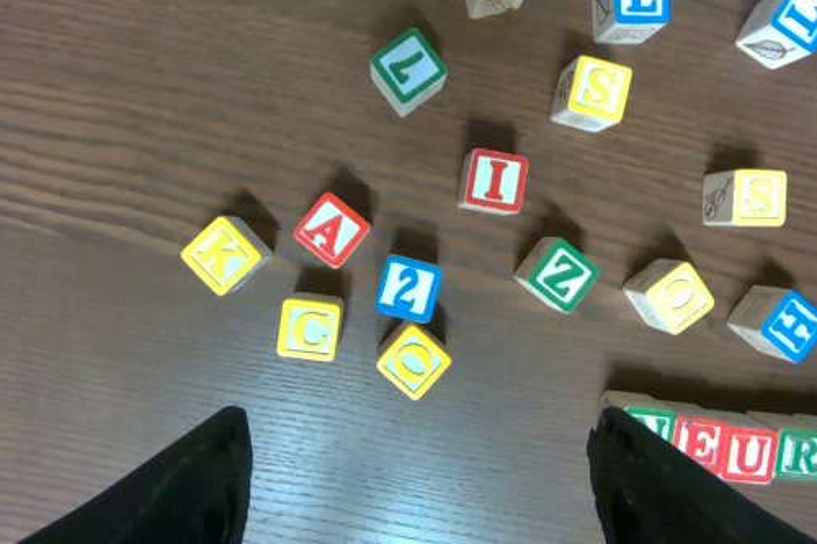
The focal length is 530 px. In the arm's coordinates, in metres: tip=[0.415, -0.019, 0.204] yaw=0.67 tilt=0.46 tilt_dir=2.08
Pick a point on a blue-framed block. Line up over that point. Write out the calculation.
Blue-framed block: at (401, 309)
Going straight down, the gripper lands at: (386, 314)
Error right in the image ≈ 0.007 m
Error up in the image ≈ 0.003 m
Image right, in the arm's axes = (cos(yaw), sin(yaw)) = (cos(0.67), sin(0.67)) = (0.784, 0.621)
Image up, in the arm's axes = (-sin(yaw), cos(yaw)) = (-0.621, 0.784)
Move = error right × image right + error up × image up = 0.007 × (0.784, 0.621) + 0.003 × (-0.621, 0.784) = (0.004, 0.007) m
New position = tip + move = (0.415, -0.019) + (0.004, 0.007) = (0.419, -0.012) m
Length of the move = √(0.004² + 0.007²) = 0.008 m
Lined up already (within 0.02 m)? 0.008 < 0.02, so yes
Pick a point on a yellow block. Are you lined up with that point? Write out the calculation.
Yellow block: at (415, 361)
Going straight down, the gripper lands at: (386, 314)
Error right in the image ≈ 0.016 m
Error up in the image ≈ -0.024 m
Image right, in the arm's axes = (cos(yaw), sin(yaw)) = (cos(0.67), sin(0.67)) = (0.784, 0.621)
Image up, in the arm's axes = (-sin(yaw), cos(yaw)) = (-0.621, 0.784)
Move = error right × image right + error up × image up = 0.016 × (0.784, 0.621) + (-0.024) × (-0.621, 0.784) = (0.027, -0.009) m
New position = tip + move = (0.415, -0.019) + (0.027, -0.009) = (0.442, -0.028) m
Length of the move = √(0.027² + (-0.009)²) = 0.028 m
Lined up (within 0.02 m)? 0.028 ≥ 0.02, so no
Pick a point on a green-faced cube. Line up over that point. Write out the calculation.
Green-faced cube: at (407, 69)
Going straight down, the gripper lands at: (386, 314)
Error right in the image ≈ 0.010 m
Error up in the image ≈ 0.126 m
Image right, in the arm's axes = (cos(yaw), sin(yaw)) = (cos(0.67), sin(0.67)) = (0.784, 0.621)
Image up, in the arm's axes = (-sin(yaw), cos(yaw)) = (-0.621, 0.784)
Move = error right × image right + error up × image up = 0.010 × (0.784, 0.621) + 0.126 × (-0.621, 0.784) = (-0.070, 0.105) m
New position = tip + move = (0.415, -0.019) + (-0.070, 0.105) = (0.345, 0.086) m
Length of the move = √((-0.070)² + 0.105²) = 0.126 m
Lined up already (within 0.02 m)? 0.126 ≥ 0.02, so no
